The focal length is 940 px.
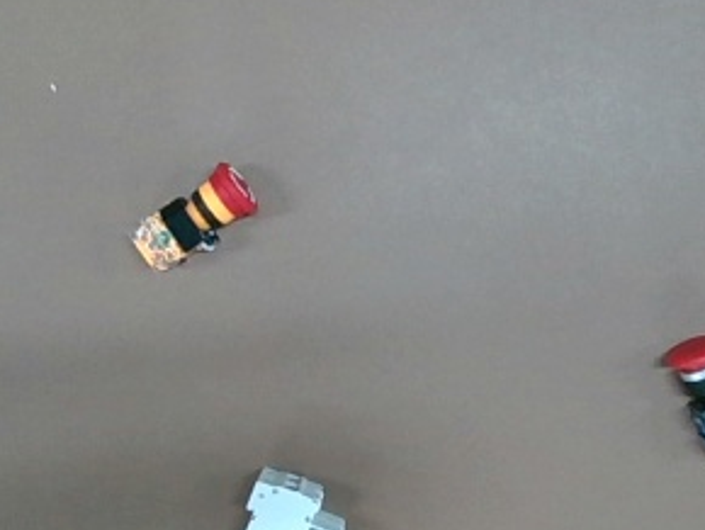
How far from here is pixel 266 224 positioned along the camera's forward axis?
62.2 cm

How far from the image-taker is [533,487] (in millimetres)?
626

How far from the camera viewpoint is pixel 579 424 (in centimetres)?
62.2

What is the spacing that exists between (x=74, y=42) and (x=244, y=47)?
11.0cm

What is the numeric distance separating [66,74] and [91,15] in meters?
0.040

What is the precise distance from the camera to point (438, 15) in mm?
609

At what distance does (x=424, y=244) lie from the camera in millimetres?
619

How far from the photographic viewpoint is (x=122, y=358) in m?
0.631

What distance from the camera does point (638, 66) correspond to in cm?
60.6

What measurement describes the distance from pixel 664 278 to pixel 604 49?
0.502 feet

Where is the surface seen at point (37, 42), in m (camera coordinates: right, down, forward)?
(-0.203, -0.143, 0.621)

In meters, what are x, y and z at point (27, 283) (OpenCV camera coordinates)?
(-0.216, 0.013, 0.631)

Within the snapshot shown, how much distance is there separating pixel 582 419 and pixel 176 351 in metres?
0.275

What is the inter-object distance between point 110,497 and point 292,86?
0.992 ft

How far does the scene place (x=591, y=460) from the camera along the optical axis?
2.044ft

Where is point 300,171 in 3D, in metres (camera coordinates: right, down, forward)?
(-0.034, -0.060, 0.619)

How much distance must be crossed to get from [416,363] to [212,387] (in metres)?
0.138

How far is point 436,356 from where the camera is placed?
24.53 inches
